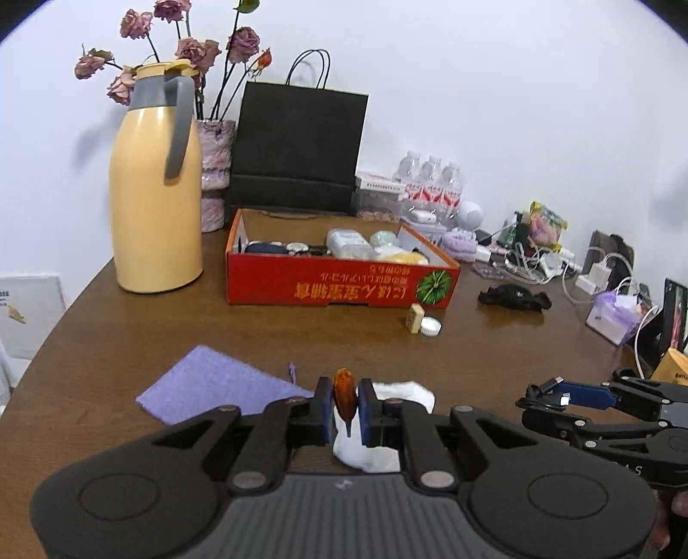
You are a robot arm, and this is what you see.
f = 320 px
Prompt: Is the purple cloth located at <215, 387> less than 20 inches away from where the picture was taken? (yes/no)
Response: Yes.

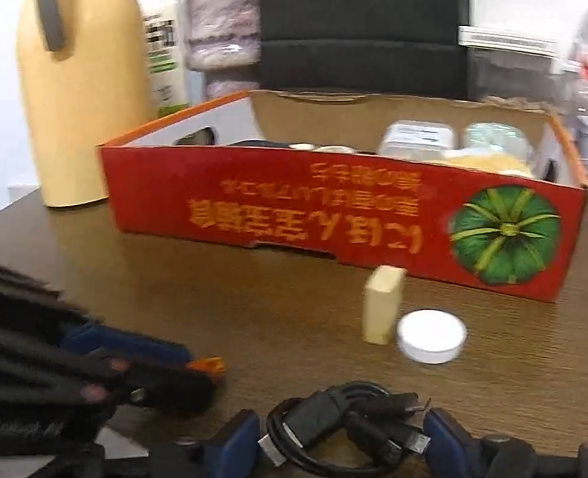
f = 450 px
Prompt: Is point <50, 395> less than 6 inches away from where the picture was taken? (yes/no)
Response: Yes.

